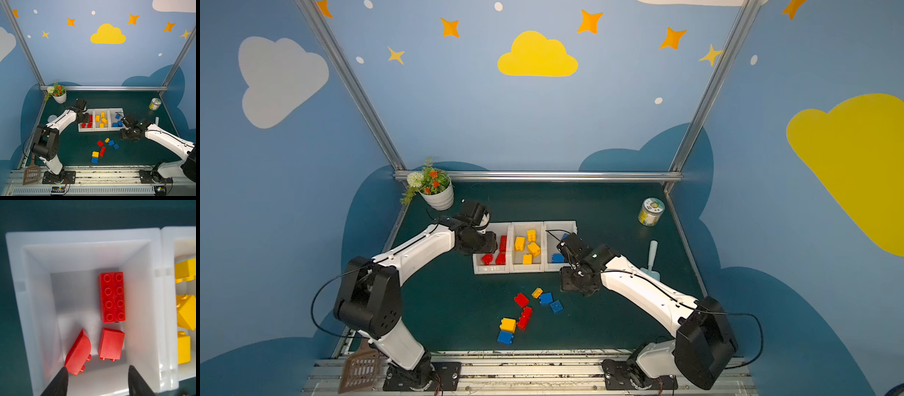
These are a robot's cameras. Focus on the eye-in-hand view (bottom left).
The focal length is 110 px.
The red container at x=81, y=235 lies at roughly 0.09m from the camera.
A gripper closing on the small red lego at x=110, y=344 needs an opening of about 0.03m.
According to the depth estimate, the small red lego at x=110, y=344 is 0.16m from the camera.
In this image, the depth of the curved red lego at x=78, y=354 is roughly 0.14m.
